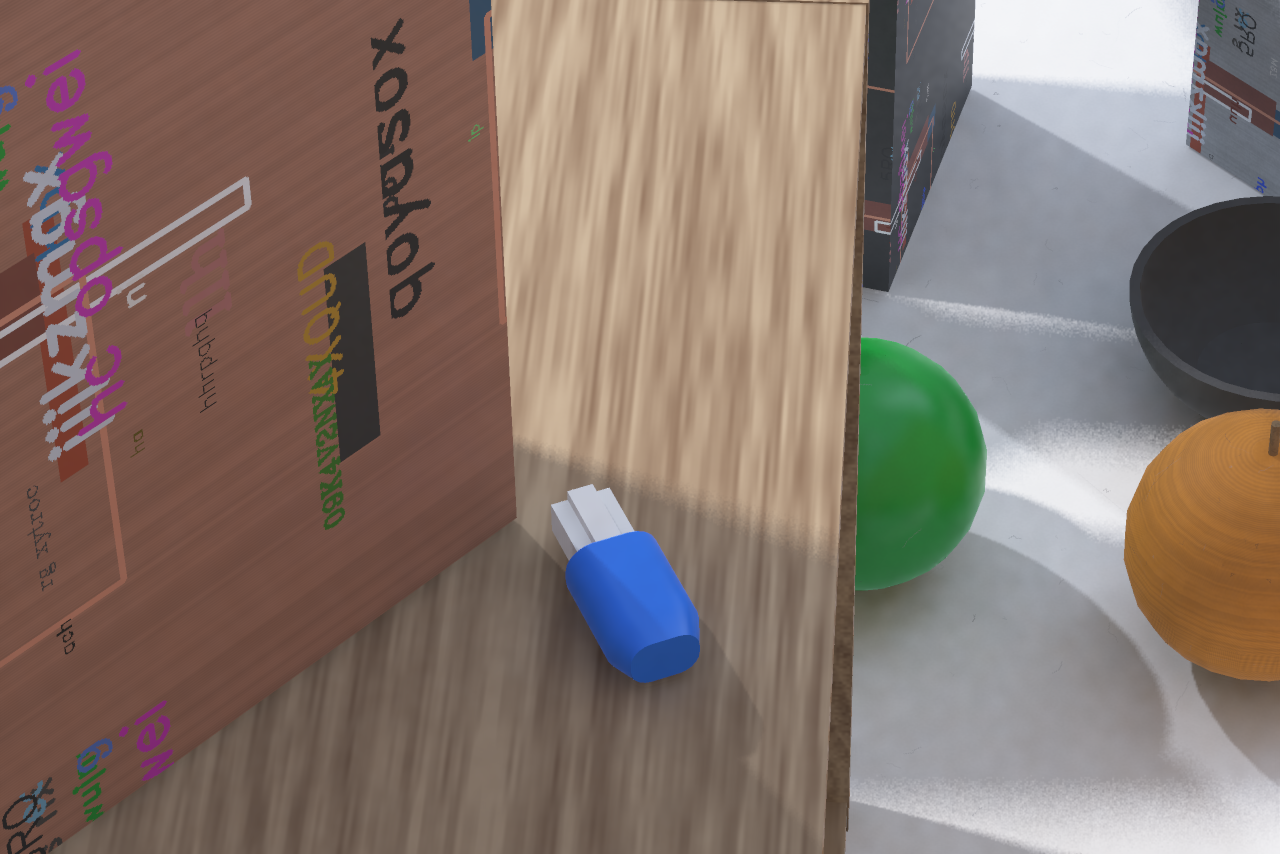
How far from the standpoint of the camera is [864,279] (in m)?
1.26

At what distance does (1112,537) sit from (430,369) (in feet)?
1.46

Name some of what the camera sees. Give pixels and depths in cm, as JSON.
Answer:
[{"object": "plug", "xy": [625, 588], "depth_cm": 79.0}]

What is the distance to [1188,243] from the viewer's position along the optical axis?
1.24 meters

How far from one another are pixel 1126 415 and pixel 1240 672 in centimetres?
11.9

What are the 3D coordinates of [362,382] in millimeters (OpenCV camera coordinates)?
(-48, -8, 763)

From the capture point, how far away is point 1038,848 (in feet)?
3.64

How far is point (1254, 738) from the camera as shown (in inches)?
44.71

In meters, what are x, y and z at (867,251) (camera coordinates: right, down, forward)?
(0.065, -0.050, 1.253)

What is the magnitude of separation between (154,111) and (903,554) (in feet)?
1.59

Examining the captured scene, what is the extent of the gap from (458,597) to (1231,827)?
36.4 centimetres

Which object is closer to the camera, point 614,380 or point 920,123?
point 614,380

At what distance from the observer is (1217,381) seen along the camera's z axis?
1.18 meters

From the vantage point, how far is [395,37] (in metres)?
0.72

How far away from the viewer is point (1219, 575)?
110.9 centimetres

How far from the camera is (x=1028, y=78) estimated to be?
1.33 metres

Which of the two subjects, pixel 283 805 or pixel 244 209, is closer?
pixel 244 209

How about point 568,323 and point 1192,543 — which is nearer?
point 568,323
